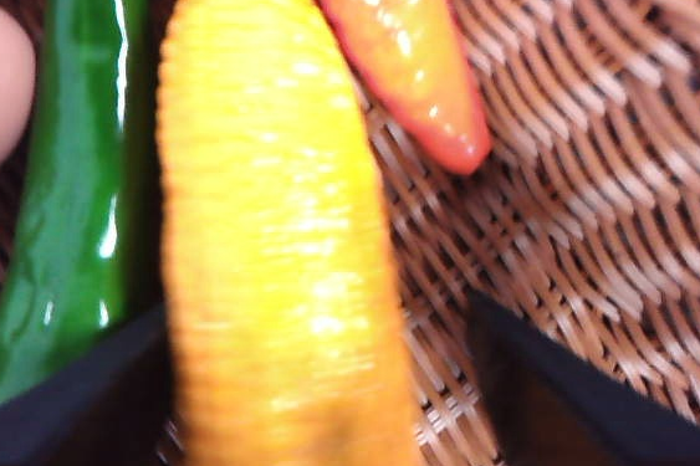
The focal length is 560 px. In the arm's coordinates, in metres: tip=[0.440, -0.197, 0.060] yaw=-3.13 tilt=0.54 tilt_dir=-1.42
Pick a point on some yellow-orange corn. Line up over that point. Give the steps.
Yellow-orange corn: pixel (275, 249)
Where the gripper would land: (332, 308)
Gap right in the picture ~ -0.008 m
Gap up in the picture ~ 0.012 m
Picture right, in the arm's axes = (cos(yaw), sin(yaw)) = (cos(-3.13), sin(-3.13)) = (-1.000, -0.012)
Picture up, in the arm's axes = (-sin(yaw), cos(yaw)) = (0.012, -1.000)
Move = gap right * picture right + gap up * picture up = -0.008 * (-1.000, -0.012) + 0.012 * (0.012, -1.000) = (0.008, -0.012) m
Target = tip + move = (0.440, -0.197) + (0.008, -0.012) = (0.448, -0.209) m
Length of the move = sqrt(0.008**2 + (-0.012)**2) = 0.014 m
Lined up already (within 0.02 m)? 0.014 < 0.02, so yes
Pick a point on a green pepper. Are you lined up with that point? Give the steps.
Green pepper: pixel (76, 149)
Where the gripper would land: (332, 308)
Gap right in the picture ~ -0.053 m
Gap up in the picture ~ 0.034 m
Picture right, in the arm's axes = (cos(yaw), sin(yaw)) = (cos(-3.13), sin(-3.13)) = (-1.000, -0.012)
Picture up, in the arm's axes = (-sin(yaw), cos(yaw)) = (0.012, -1.000)
Move = gap right * picture right + gap up * picture up = -0.053 * (-1.000, -0.012) + 0.034 * (0.012, -1.000) = (0.053, -0.033) m
Target = tip + move = (0.440, -0.197) + (0.053, -0.033) = (0.493, -0.230) m
Length of the move = sqrt(0.053**2 + (-0.033)**2) = 0.062 m
Lined up (within 0.02 m)? 0.062 >= 0.02, so no
